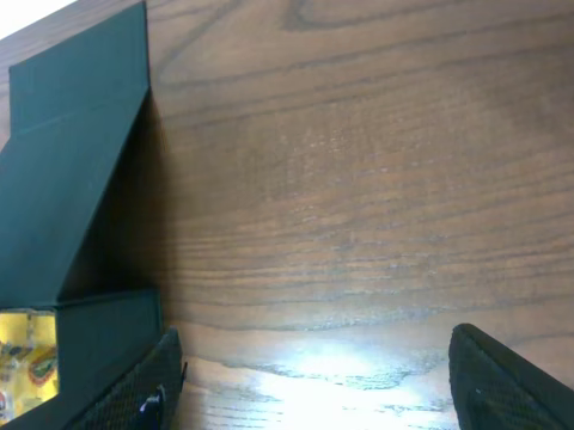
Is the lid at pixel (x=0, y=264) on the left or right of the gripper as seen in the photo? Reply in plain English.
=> To center on the lid at pixel (x=0, y=264), the arm must translate left.
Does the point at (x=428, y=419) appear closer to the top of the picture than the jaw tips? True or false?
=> False.
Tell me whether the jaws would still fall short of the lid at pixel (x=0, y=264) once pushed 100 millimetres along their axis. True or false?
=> true
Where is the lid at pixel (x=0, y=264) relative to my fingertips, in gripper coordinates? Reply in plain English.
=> The hand-frame displacement from the fingertips to the lid at pixel (x=0, y=264) is 225 millimetres to the left, 79 millimetres down and 165 millimetres forward.
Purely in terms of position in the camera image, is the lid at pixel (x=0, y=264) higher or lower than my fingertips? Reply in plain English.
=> In the camera image, the lid at pixel (x=0, y=264) appears higher than the fingertips.
